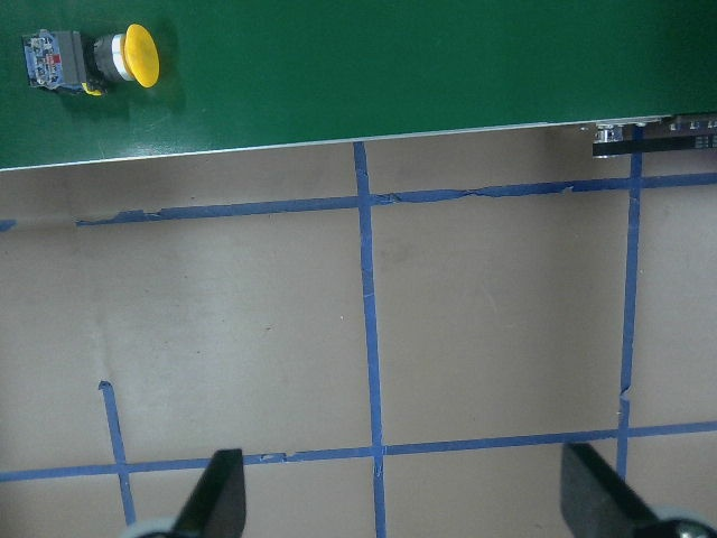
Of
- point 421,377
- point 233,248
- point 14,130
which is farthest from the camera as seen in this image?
point 421,377

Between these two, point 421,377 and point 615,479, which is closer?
point 615,479

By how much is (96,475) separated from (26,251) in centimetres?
22.2

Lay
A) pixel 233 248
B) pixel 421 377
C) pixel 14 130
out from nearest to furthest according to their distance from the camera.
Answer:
pixel 14 130 < pixel 233 248 < pixel 421 377

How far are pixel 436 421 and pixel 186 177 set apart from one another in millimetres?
317

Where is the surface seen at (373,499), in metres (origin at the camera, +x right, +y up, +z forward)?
(0.013, -0.226, 0.510)

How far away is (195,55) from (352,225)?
18.0 centimetres

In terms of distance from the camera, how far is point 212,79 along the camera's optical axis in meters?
0.36

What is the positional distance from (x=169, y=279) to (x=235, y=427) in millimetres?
152

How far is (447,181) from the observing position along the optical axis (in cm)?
44.8

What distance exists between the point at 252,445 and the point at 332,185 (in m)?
0.26

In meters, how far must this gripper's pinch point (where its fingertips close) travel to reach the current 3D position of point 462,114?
0.27

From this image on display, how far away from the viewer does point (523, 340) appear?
480 millimetres

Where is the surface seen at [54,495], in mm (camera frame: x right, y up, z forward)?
(-297, -220, 501)

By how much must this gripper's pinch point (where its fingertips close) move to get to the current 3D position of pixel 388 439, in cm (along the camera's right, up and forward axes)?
(1.4, -10.5, 33.7)

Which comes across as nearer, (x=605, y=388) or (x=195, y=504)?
(x=195, y=504)

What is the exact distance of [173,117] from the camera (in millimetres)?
364

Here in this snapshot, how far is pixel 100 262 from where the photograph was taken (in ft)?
1.50

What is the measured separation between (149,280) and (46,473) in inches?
8.70

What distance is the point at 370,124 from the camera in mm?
365

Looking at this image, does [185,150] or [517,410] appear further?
[517,410]

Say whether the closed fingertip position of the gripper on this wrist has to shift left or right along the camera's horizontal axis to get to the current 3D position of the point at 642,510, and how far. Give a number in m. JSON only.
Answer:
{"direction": "right", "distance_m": 0.049}

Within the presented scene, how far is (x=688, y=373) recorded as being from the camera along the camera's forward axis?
0.49 m

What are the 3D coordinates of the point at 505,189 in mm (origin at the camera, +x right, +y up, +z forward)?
(125, 68, 451)

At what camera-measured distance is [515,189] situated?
45.1cm

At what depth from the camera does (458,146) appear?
44.3 centimetres

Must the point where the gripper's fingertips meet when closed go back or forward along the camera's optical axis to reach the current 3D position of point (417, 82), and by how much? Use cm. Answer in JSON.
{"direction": "forward", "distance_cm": 20.1}
